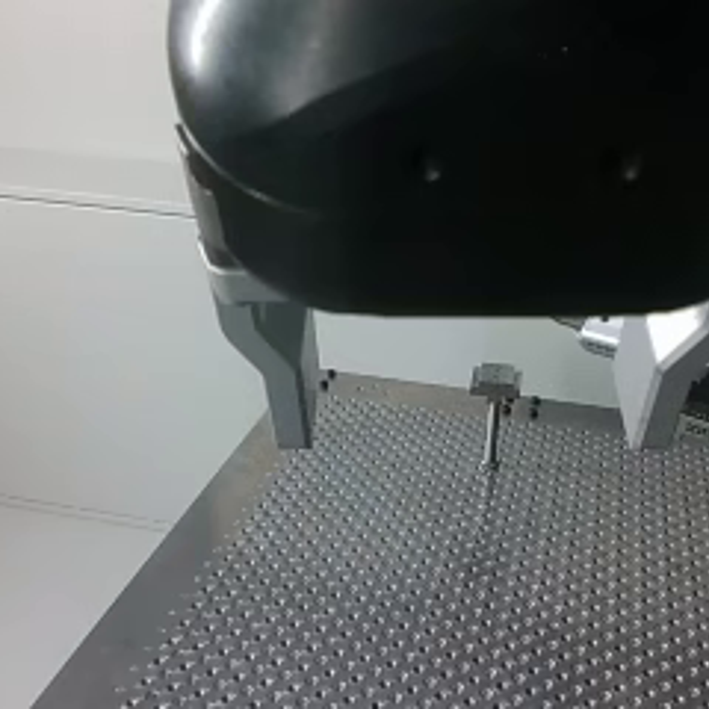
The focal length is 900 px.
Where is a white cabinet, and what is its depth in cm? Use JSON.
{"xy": [48, 355], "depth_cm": 173.4}
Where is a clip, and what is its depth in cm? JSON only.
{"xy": [494, 400], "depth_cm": 80.8}
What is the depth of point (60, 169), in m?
1.683
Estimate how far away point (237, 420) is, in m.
1.712
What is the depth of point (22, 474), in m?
1.897
